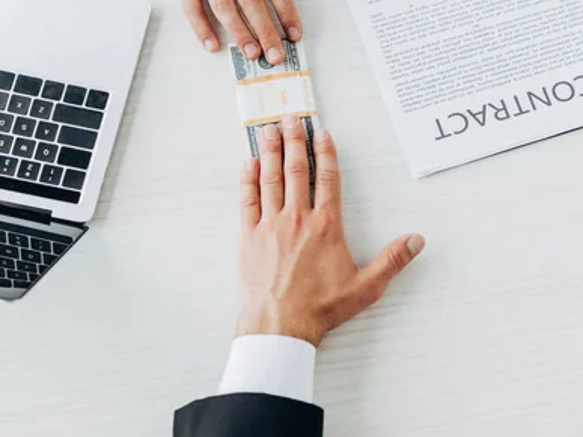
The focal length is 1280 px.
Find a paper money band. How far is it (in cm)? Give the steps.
Pixel: (277, 118)
Edges: (241, 124), (315, 112)
Apparent size = sqrt((315 - 241)^2 + (124 - 112)^2) = 75 px
Real size ≈ 6.8 cm
Depth = focal length * real size / apparent size = 1280 * 6.8 / 75 = 116.1 cm
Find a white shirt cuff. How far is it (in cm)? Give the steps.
Pixel: (270, 366)
Edges: (226, 365), (312, 369)
Apparent size = sqrt((312 - 226)^2 + (369 - 365)^2) = 86 px
Real size ≈ 7.2 cm
Depth = focal length * real size / apparent size = 1280 * 7.2 / 86 = 107.2 cm
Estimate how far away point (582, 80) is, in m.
1.177
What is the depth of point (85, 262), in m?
1.105
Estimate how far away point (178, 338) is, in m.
1.090
